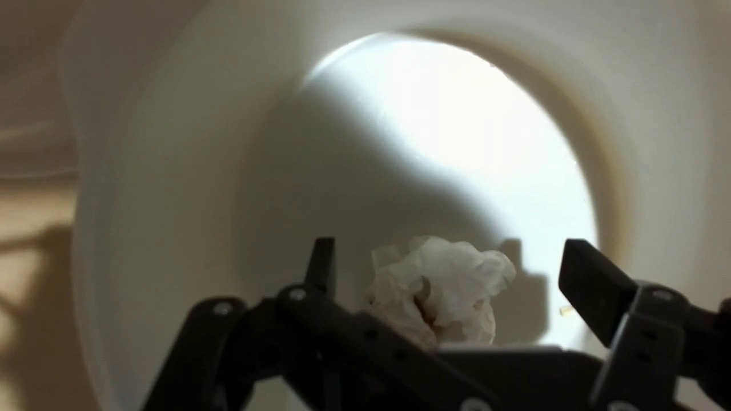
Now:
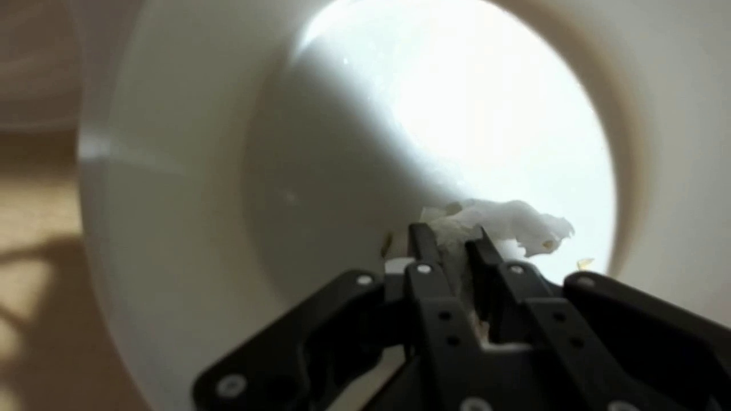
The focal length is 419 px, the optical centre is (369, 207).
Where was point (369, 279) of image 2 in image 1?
on the gripper
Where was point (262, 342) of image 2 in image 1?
on the gripper
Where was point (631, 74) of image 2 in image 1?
[612, 131]
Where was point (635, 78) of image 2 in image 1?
[615, 134]
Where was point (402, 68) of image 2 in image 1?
[391, 121]
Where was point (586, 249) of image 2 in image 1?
hidden
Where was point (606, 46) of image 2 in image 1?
[588, 103]
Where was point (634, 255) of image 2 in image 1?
hidden
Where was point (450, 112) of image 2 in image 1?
[436, 163]
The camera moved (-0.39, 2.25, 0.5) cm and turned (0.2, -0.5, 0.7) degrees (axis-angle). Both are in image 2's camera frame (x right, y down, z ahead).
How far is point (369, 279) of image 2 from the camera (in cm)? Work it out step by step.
Same point in image 1: it moves with the camera, so can't triangulate
Depth: about 12.1 cm
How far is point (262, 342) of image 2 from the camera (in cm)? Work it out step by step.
Same point in image 1: it moves with the camera, so can't triangulate
Depth: about 9.5 cm
